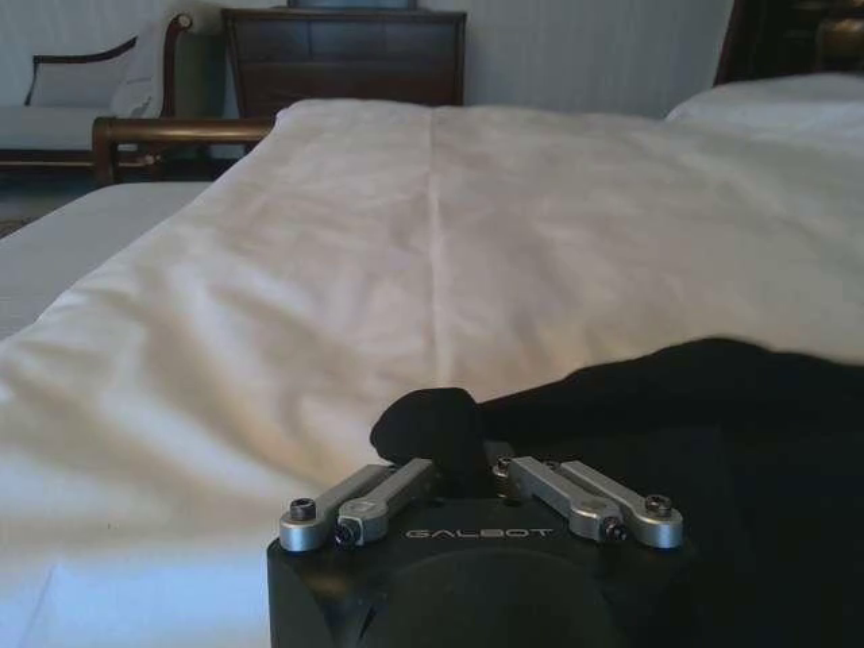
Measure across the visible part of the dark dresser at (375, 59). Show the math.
Actual size ≈ 112.4 cm
Edge pixels: (232, 63), (463, 57)
Apparent size = √((463 − 232)² + (63 − 57)²) = 231 px
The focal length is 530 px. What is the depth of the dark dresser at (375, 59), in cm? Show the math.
Depth = focal length × actual size / apparent size = 530 × 112.4 / 231 = 257.9 cm
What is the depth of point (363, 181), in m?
0.646
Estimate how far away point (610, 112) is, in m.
3.190
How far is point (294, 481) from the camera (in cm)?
20.5
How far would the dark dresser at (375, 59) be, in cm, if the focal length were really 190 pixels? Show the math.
Depth = focal length × actual size / apparent size = 190 × 112.4 / 231 = 92.5 cm
